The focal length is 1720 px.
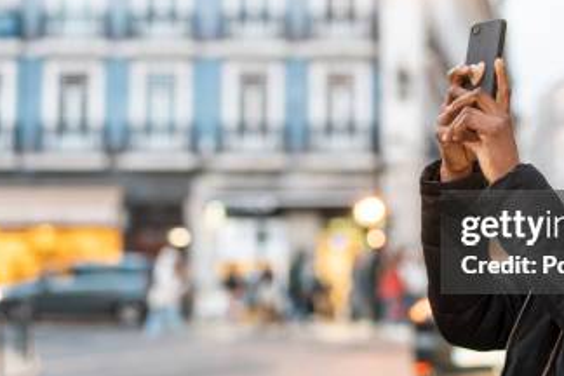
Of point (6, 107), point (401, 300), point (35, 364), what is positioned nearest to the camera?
point (6, 107)

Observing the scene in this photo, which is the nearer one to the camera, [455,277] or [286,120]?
[455,277]

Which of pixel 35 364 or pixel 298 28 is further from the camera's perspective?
pixel 35 364

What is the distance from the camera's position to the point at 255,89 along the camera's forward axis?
9217 mm

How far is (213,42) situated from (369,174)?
2708 millimetres

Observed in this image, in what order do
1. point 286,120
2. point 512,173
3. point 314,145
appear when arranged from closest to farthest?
1. point 512,173
2. point 286,120
3. point 314,145

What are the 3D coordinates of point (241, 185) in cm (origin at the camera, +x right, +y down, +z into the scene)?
(-27, -2, 1139)

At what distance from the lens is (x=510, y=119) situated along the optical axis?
1884mm

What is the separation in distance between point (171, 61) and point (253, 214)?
2.80 metres

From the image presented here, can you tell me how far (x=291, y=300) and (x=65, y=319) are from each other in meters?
3.59

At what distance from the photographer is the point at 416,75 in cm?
1780

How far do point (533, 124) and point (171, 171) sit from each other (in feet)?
21.4

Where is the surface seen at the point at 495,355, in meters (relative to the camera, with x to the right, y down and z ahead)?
(1.69, 1.33, 13.63)

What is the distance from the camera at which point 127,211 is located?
1176 centimetres

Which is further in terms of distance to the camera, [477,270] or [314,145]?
[314,145]

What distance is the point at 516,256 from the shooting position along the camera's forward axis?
6.11 feet

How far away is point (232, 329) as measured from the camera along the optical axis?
28.3m

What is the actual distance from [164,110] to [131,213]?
154 inches

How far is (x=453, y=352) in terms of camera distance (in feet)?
44.5

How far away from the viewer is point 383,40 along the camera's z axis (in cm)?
1612

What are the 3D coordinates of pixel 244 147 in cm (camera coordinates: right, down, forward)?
(-21, -23, 968)

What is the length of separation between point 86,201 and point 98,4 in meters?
5.04

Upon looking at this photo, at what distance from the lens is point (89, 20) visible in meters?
5.49
